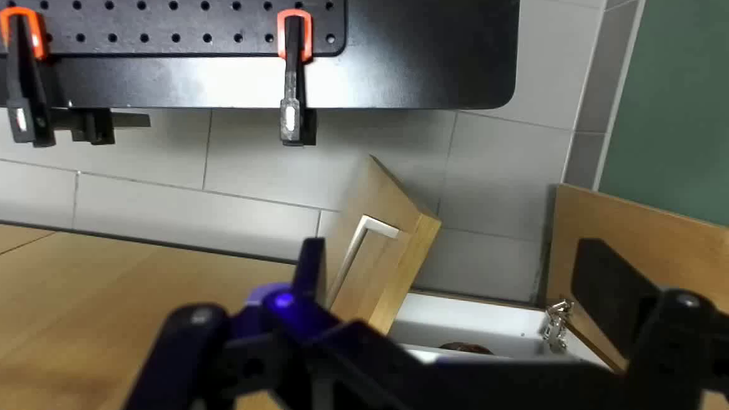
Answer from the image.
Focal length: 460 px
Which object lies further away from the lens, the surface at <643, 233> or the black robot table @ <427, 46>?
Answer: surface at <643, 233>
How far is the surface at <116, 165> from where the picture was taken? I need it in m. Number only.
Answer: 1.126
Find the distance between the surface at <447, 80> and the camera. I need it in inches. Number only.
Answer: 16.5
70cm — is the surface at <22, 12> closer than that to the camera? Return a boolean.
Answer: true
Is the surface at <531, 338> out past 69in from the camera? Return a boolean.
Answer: false
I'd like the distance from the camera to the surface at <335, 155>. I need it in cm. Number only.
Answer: 115.6
